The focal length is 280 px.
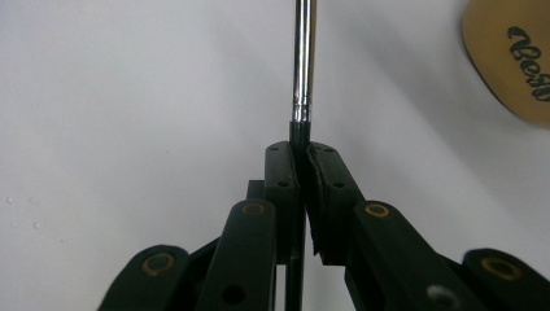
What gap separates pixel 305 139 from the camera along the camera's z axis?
0.280 feet

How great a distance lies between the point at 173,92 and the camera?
0.15 meters

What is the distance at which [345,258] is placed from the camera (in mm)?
77

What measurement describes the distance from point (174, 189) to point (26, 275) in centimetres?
10.8

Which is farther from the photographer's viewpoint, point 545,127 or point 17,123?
point 17,123

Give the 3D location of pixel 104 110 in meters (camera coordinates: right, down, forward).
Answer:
(-0.096, -0.025, 0.159)

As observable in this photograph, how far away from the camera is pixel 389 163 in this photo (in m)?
0.15

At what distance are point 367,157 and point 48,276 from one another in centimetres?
19.8

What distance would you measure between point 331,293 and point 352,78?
0.378ft

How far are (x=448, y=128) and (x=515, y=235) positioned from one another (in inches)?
2.49

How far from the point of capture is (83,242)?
6.48 inches

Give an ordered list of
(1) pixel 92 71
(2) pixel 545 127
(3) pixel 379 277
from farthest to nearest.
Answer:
(1) pixel 92 71 → (2) pixel 545 127 → (3) pixel 379 277

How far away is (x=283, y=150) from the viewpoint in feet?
0.29

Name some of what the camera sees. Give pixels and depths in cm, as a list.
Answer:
- pot (511, 58): 11.1 cm
- silver shaft (302, 58): 7.9 cm

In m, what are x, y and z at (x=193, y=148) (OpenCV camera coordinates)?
(-0.044, -0.004, 0.155)

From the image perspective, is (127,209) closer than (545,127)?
No

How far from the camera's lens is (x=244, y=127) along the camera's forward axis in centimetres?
15.2

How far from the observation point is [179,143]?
15.6 centimetres
